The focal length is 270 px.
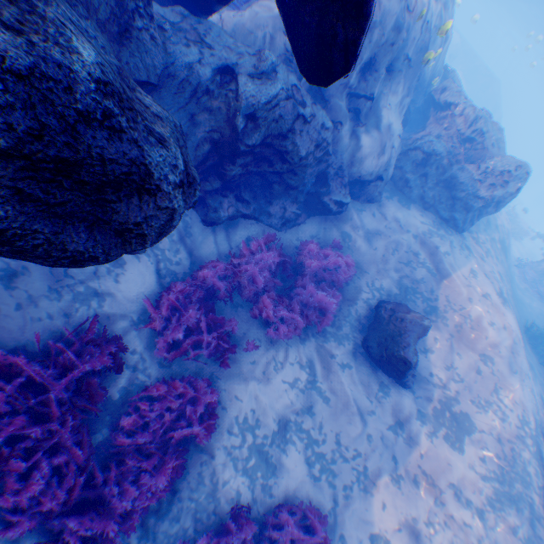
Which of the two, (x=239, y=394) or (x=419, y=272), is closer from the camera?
(x=239, y=394)

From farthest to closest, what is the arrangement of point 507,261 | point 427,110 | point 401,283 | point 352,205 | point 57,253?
point 507,261, point 427,110, point 352,205, point 401,283, point 57,253

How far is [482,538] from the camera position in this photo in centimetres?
595

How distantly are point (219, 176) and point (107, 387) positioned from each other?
4.86 meters

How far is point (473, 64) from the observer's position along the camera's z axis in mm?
35281

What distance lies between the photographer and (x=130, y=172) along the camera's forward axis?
2291mm

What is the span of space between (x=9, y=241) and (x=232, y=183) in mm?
5702

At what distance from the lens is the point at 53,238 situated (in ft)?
7.34

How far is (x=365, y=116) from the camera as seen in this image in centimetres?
859

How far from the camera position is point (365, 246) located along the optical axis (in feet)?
29.7

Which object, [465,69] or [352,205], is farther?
[465,69]

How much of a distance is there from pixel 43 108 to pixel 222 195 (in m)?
5.33

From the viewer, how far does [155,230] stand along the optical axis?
2672 millimetres

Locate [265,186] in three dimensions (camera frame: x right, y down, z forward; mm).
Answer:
(-185, -2474, 7879)

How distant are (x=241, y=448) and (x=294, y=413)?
136 centimetres

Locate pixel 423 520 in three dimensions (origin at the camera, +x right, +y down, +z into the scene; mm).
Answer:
(3264, 5349, 5852)

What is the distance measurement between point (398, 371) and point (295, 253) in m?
4.13

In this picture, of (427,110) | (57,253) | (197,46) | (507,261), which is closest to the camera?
(57,253)

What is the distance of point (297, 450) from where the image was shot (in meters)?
5.93

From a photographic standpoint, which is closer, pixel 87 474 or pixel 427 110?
pixel 87 474

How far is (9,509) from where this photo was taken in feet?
10.7

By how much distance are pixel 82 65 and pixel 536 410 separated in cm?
1364

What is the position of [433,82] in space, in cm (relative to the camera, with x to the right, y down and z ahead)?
(728, -851, 1223)
